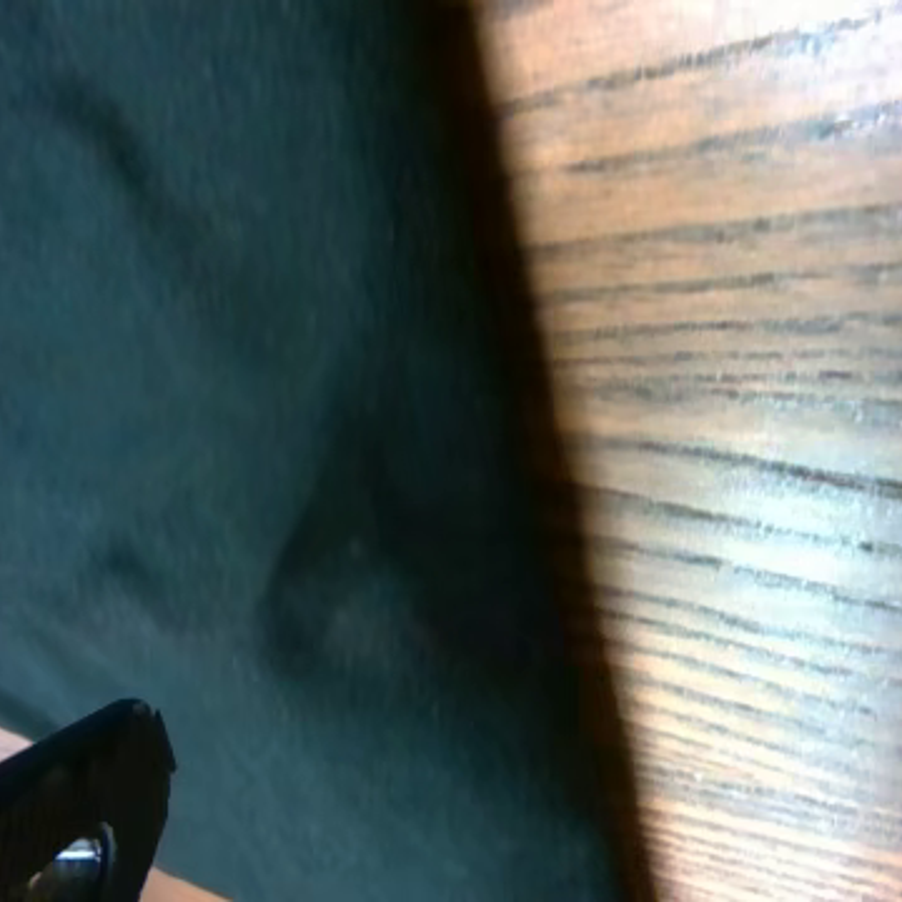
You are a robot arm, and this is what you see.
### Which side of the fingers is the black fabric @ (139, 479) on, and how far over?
left 6.8 centimeters

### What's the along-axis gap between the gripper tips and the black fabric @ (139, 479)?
~4.8 centimeters

